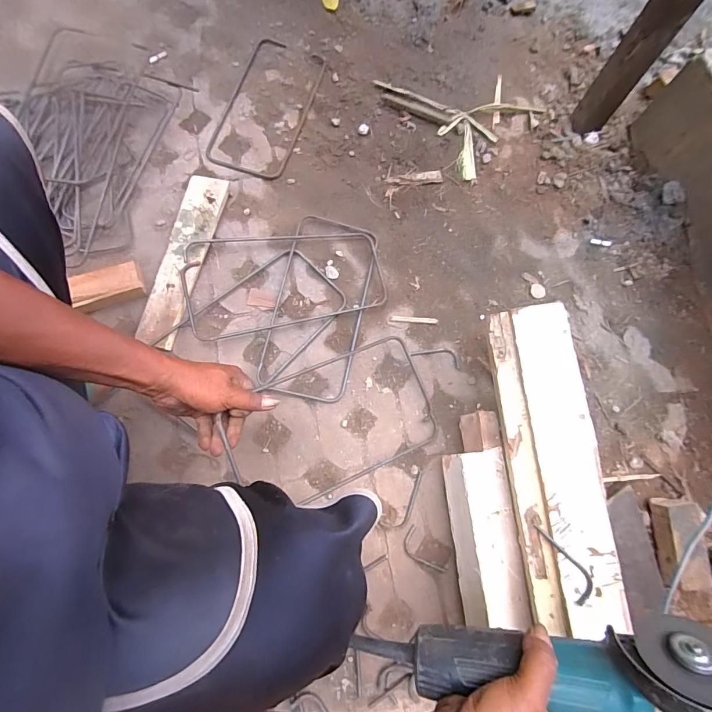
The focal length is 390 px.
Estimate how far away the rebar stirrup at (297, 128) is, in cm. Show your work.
Endpoints: (284, 43), (232, 171)
Physical span ~ 30.3 cm
Span in the image = sqrt((284 - 232)**2 + (171 - 43)**2) = 138 px
Distance from the camera = focal length * physical span / span in the image = 390 * 30.3 / 138 = 85.6 cm
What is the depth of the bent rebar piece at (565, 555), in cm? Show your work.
Endpoints: (539, 525), (582, 605)
Physical span ~ 11.8 cm
Span in the image = sqrt((582 - 539)**2 + (605 - 525)**2) = 91 px
Distance from the camera = focal length * physical span / span in the image = 390 * 11.8 / 91 = 50.6 cm
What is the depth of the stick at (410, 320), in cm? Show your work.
Endpoints: (389, 318), (438, 321)
Physical span ~ 9.2 cm
Span in the image = sqrt((438 - 389)**2 + (321 - 318)**2) = 49 px
Distance from the camera = focal length * physical span / span in the image = 390 * 9.2 / 49 = 73.2 cm
